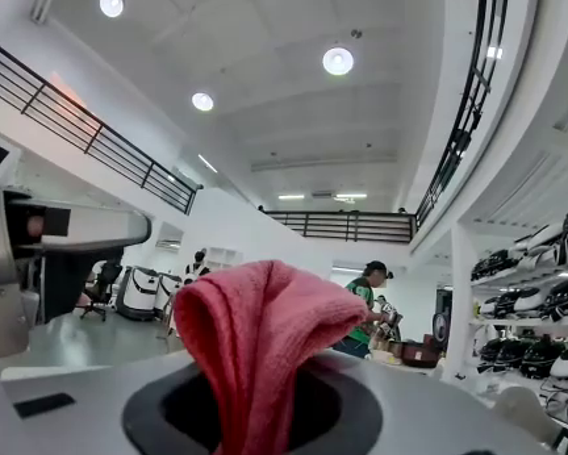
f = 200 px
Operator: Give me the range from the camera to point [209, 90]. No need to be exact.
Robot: 456 centimetres
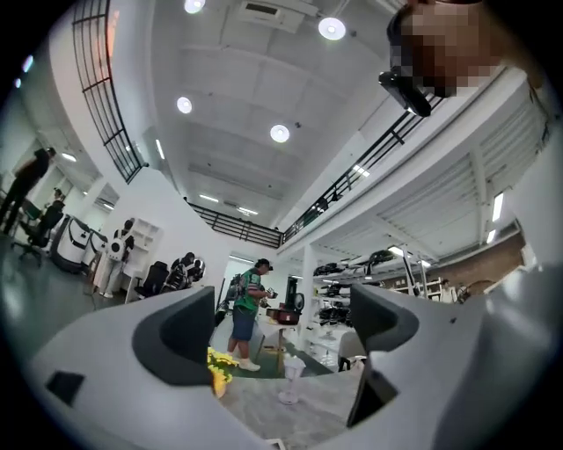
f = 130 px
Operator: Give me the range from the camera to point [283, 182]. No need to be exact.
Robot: 609 centimetres
